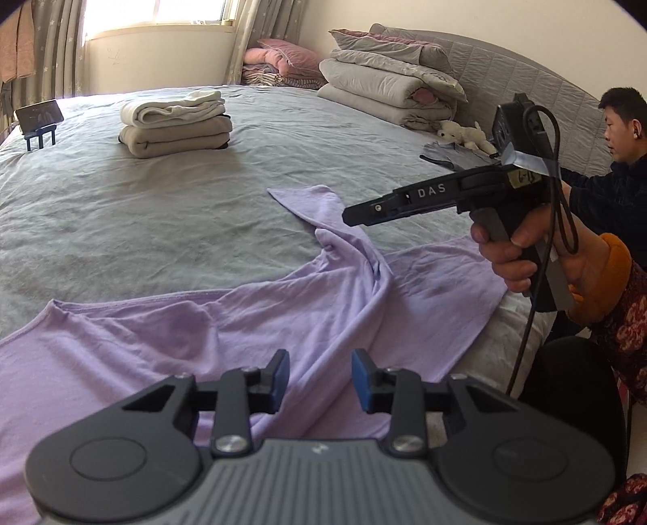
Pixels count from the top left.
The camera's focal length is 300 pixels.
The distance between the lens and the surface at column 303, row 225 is 34 centimetres.
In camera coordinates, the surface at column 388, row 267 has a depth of 29 centimetres.
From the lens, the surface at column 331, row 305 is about 24 centimetres away.
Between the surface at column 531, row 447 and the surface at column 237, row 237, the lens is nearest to the surface at column 531, row 447.
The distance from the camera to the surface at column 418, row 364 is 21 centimetres.
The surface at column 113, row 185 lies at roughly 33 centimetres from the camera.
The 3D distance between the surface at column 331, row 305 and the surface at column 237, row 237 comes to 13 centimetres.
